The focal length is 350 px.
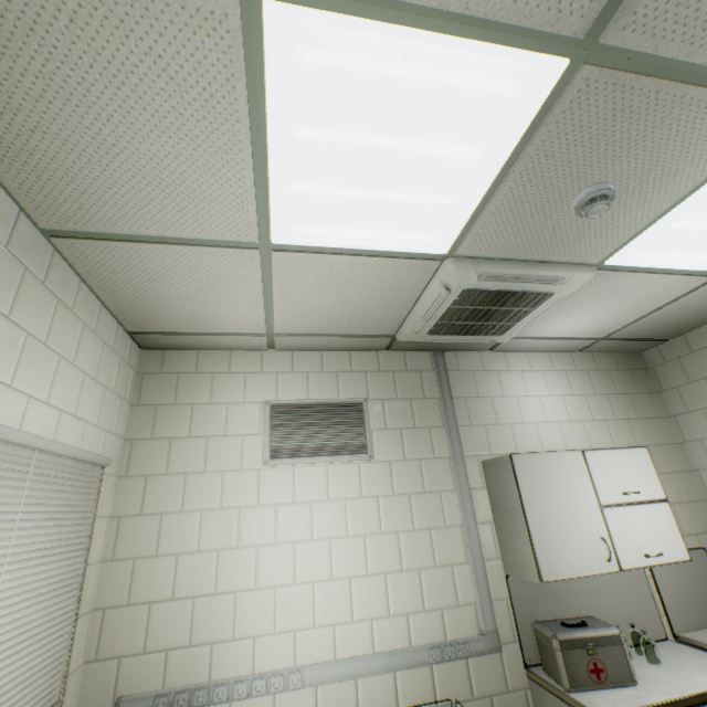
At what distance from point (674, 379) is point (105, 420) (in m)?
4.82

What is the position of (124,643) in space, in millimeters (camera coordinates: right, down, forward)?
(-1341, 1697, 2068)

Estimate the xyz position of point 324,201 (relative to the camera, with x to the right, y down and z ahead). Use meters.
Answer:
(-0.13, -0.67, 1.56)

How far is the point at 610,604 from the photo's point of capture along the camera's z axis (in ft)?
8.71

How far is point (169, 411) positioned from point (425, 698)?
8.37 feet

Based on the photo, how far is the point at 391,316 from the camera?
258 cm

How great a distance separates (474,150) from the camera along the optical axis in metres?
1.39

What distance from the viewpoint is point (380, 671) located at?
7.23 feet

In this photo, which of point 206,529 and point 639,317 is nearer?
point 206,529

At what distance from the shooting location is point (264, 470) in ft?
8.48

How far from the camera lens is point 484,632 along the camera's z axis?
2.39 m

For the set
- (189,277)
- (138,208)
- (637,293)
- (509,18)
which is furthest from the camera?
(637,293)

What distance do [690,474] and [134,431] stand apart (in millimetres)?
4748

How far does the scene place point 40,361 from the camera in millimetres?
1619

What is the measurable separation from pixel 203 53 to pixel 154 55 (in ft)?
0.47

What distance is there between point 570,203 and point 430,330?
122cm

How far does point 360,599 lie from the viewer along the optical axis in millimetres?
2375

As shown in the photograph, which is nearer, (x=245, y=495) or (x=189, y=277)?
(x=189, y=277)

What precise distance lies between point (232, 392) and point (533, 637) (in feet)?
9.14

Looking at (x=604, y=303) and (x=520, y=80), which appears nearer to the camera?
(x=520, y=80)

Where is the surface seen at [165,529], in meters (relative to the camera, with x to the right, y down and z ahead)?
(-1.24, 1.16, 2.33)

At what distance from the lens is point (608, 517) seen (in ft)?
8.16

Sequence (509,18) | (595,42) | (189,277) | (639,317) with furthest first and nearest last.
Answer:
(639,317)
(189,277)
(595,42)
(509,18)
